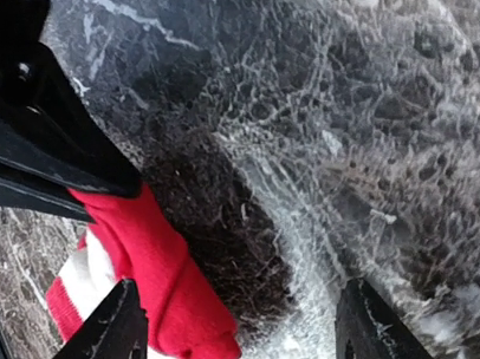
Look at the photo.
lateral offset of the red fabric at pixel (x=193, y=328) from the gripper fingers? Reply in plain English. 14 mm left, roughly.
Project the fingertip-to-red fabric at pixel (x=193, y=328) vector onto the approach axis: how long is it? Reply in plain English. About 10 mm, forward only.
